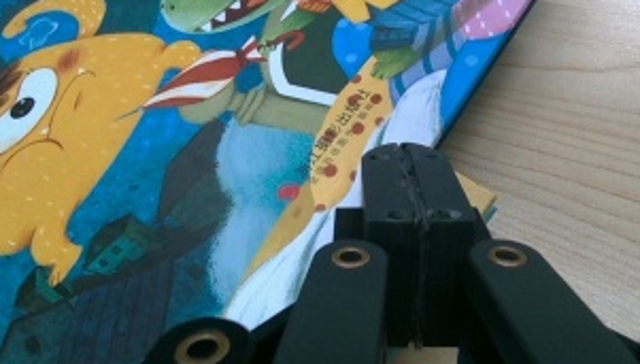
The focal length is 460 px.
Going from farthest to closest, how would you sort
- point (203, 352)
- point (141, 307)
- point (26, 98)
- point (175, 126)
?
1. point (26, 98)
2. point (175, 126)
3. point (141, 307)
4. point (203, 352)

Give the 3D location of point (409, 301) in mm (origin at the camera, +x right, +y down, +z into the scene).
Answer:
(15, 20, 77)

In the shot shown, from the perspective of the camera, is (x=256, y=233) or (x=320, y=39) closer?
(x=256, y=233)

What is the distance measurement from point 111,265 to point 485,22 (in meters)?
0.113

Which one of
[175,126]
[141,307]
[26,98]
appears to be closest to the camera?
[141,307]

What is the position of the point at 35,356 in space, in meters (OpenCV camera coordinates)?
(-0.055, 0.034, 0.097)

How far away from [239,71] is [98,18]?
0.248 feet

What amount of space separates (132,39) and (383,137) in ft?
0.337

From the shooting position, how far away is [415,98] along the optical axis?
108 millimetres

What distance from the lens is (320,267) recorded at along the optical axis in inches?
2.62

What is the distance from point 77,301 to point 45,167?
0.044 meters

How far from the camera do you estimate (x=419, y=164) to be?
86mm

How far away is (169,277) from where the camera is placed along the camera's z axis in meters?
0.098

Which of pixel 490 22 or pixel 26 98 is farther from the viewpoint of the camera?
pixel 26 98

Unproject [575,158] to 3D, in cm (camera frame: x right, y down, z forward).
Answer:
(7.7, -0.7, 13.3)

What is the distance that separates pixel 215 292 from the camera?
0.311 ft

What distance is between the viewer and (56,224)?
0.111 m

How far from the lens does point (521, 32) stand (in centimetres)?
16.0

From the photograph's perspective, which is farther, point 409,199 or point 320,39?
point 320,39

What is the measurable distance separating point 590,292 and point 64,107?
0.516ft

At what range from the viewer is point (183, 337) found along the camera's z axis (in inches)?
2.25

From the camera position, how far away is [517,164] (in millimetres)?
137

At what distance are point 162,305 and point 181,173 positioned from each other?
3.0 centimetres
